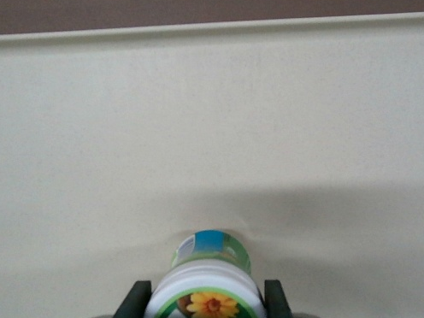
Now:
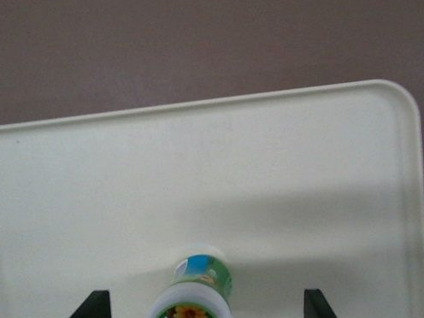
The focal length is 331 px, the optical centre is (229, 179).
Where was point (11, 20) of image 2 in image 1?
out of view
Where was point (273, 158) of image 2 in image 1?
[311, 105]
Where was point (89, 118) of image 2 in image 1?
[77, 37]
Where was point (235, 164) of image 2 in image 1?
[262, 109]
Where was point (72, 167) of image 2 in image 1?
[52, 101]
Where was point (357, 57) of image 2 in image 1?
out of view
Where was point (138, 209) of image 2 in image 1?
[135, 161]
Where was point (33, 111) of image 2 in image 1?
[2, 23]
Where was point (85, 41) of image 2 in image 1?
out of view
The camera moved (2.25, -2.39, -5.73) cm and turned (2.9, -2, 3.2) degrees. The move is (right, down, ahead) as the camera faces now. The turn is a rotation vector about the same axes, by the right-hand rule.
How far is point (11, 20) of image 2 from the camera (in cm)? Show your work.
Match in image 1: out of view, so can't triangulate
Depth ≈ 27.4 cm
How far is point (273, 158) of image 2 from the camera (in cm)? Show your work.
Match in image 1: (311, 105)
Lens distortion: small
With the camera's turn undone = (311, 105) rotated by (-2.9, 2, -3.2) degrees = (319, 117)
Shift in x = 319 - 273 = 46 px
Pixels from centre = 319 - 229 = 90 px
Depth = (focal length * move right - pixels from centre * move ahead) / shift = (331 * 2.25 - 90 * (-5.73)) / 46 = (744.75 - (-515.7)) / 46 = 1260.45 / 46 = 27.4 cm
